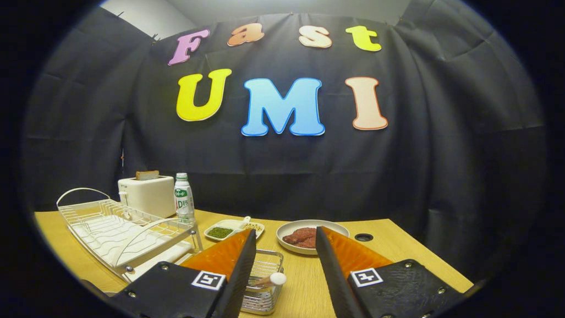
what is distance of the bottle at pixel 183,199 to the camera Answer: 18.8 in
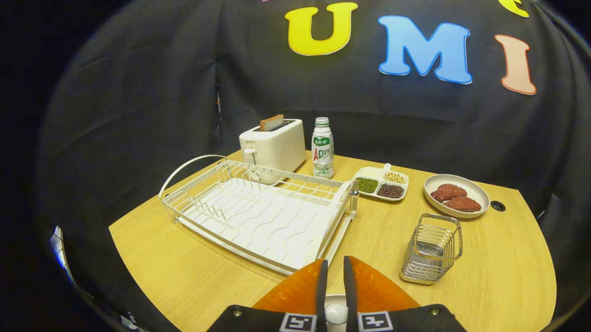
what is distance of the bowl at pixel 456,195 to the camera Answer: 16.6 in
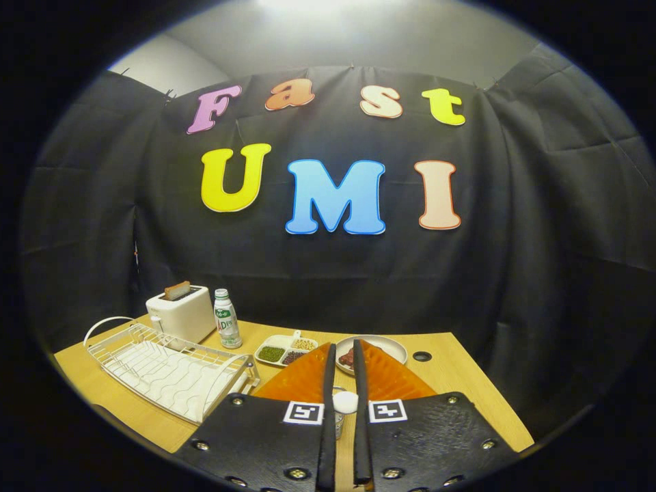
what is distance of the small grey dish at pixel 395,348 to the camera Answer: 21.7 in
